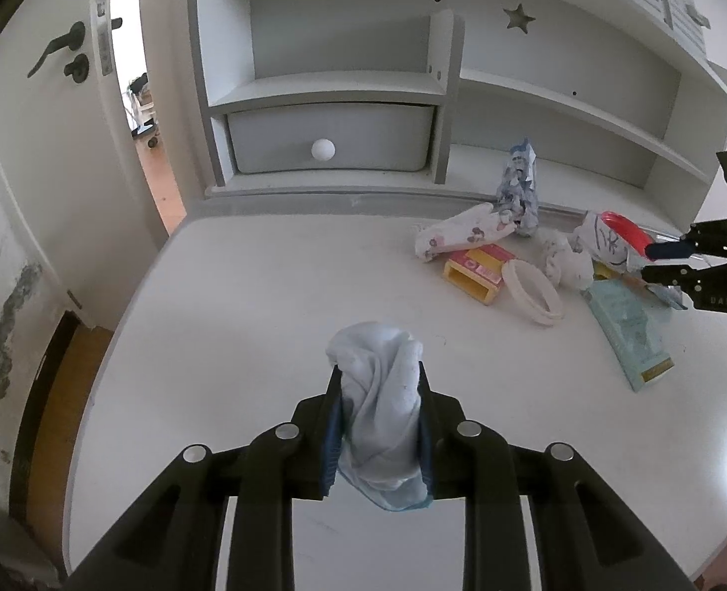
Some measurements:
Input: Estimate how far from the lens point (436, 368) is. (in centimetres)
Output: The estimated depth of point (436, 368) from the camera is 19.6 centimeters.
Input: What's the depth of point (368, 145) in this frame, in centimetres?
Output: From the viewpoint of this photo, point (368, 145) is 32.8 centimeters away.
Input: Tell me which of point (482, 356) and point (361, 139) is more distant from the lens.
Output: In terms of distance to the camera, between point (482, 356) and point (361, 139) the larger belongs to point (361, 139).
